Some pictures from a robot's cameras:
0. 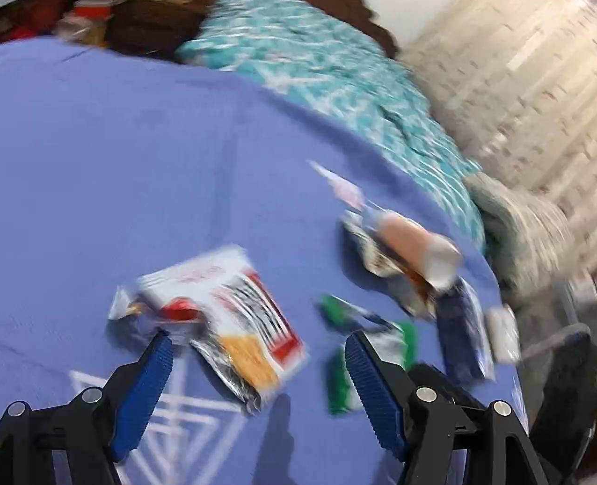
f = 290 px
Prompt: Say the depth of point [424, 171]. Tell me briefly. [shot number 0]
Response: Depth: 74.7cm.

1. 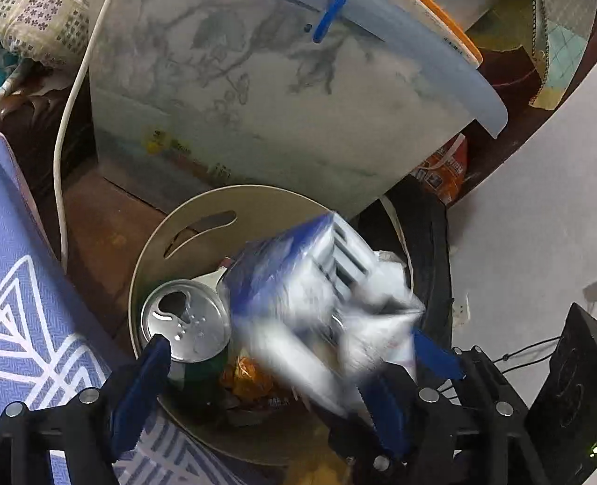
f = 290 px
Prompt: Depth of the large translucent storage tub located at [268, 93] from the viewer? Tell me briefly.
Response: 22.5cm.

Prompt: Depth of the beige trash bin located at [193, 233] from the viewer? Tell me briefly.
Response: I'd say 23.3cm.

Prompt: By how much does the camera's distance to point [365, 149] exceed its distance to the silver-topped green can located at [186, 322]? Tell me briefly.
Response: 9.7cm.

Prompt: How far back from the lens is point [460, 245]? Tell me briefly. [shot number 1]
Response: 89.0cm, roughly.

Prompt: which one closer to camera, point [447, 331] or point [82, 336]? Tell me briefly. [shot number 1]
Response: Point [82, 336] is the nearer one.

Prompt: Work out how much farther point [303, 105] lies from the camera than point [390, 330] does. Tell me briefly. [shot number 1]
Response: Estimated 11.3cm.

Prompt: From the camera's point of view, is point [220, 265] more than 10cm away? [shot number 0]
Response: yes

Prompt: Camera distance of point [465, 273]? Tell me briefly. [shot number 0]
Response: Point [465, 273] sits about 49.2cm away.

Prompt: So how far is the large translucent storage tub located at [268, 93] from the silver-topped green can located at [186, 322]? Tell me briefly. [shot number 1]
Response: Estimated: 19.5cm.

